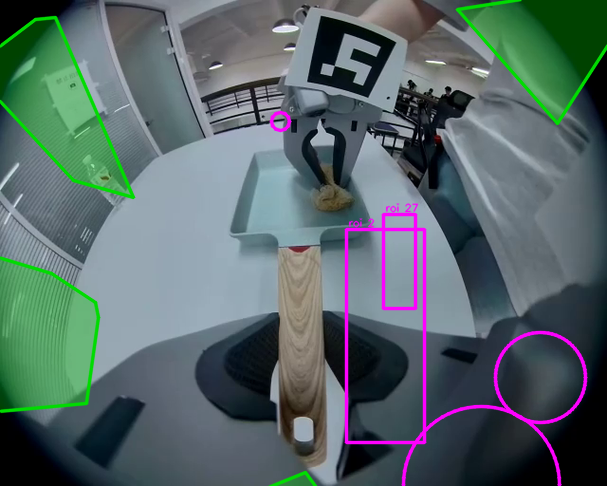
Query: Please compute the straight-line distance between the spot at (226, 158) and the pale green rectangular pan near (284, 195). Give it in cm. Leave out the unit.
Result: 23.0
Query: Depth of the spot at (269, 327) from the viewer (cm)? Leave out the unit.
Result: 8.4
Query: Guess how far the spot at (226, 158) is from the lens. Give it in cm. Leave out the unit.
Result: 31.0
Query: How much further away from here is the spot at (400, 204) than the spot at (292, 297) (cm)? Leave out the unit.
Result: 10.6
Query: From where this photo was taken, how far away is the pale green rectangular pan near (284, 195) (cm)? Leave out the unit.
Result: 22.4
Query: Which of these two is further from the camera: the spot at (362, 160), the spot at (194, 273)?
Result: spot at (362, 160)
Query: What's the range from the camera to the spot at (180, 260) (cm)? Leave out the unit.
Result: 17.3
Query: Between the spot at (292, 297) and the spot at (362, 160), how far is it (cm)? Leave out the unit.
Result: 31.4
